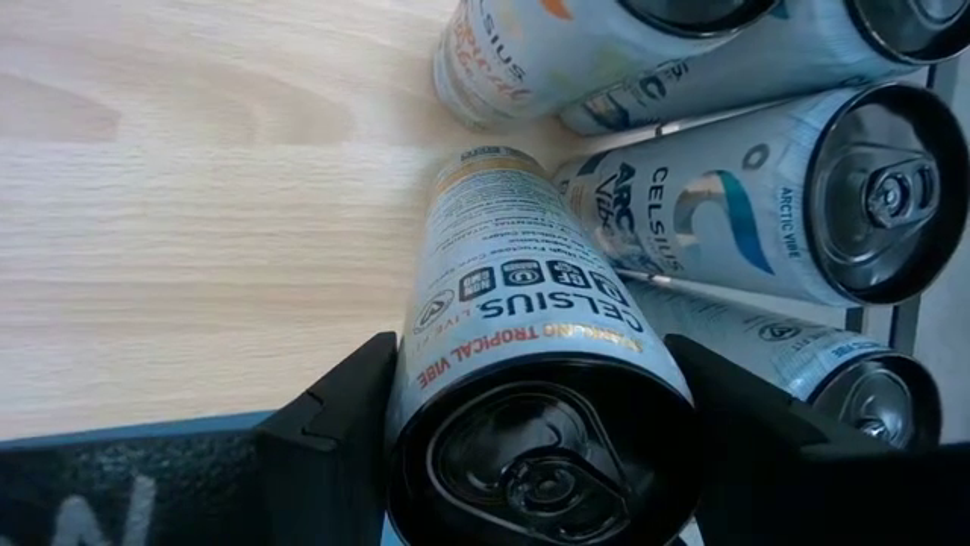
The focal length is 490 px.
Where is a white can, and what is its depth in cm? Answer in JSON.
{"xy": [531, 53], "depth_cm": 13.4}
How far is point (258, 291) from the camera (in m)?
0.221
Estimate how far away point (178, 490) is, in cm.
3.6
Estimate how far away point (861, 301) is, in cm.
12.0
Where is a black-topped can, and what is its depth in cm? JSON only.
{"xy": [796, 199], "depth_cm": 11.7}
